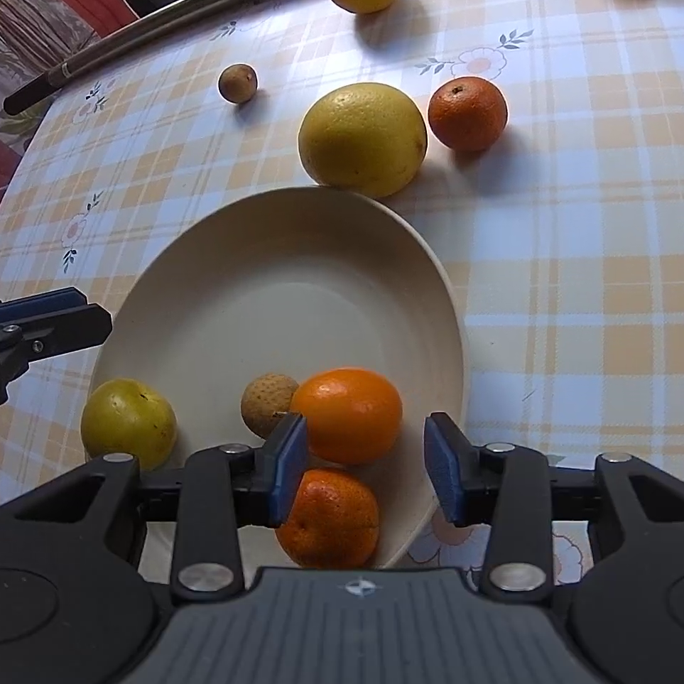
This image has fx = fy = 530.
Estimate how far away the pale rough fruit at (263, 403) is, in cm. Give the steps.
True span ≈ 2.4 cm
Edge pixels: (246, 426), (285, 375)
Apparent span = √((285 - 246)² + (426 - 375)²) = 64 px
Depth = focal length · true span / apparent span = 530 · 2.4 / 64 = 19.9 cm
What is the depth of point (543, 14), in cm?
26.8
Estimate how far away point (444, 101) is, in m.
0.229
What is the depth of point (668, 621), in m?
0.044
